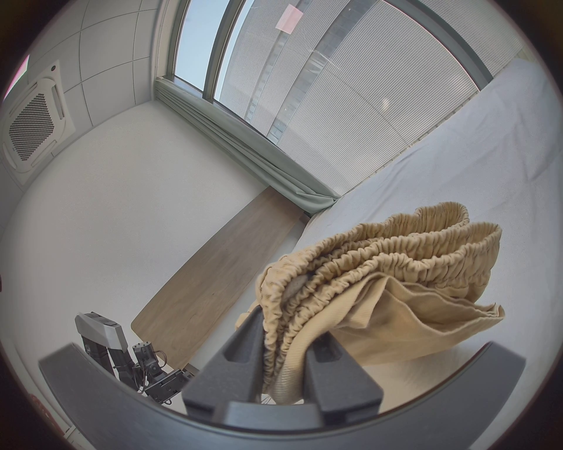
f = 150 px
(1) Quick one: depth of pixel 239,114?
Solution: roughly 1199 mm
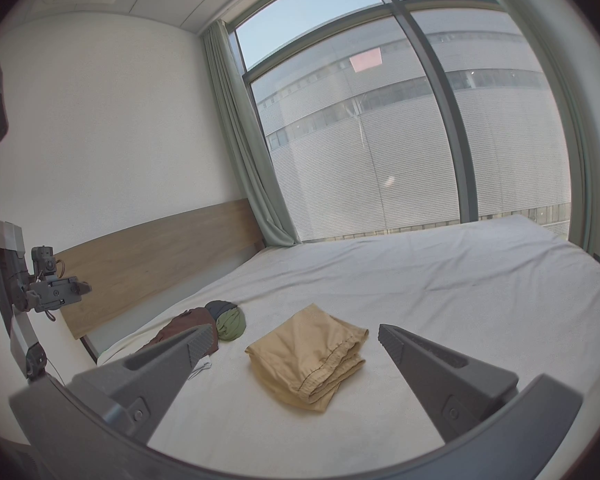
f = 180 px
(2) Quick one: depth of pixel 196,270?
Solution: roughly 1030 mm
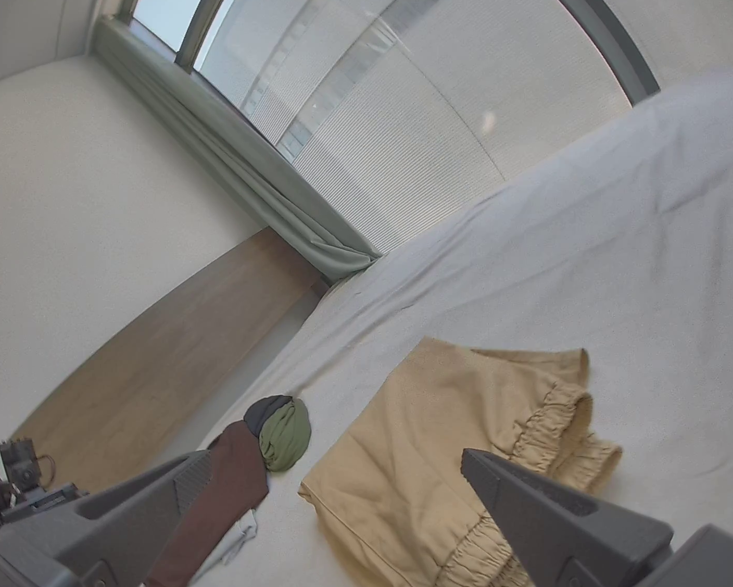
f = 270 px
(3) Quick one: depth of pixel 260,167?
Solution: roughly 1143 mm
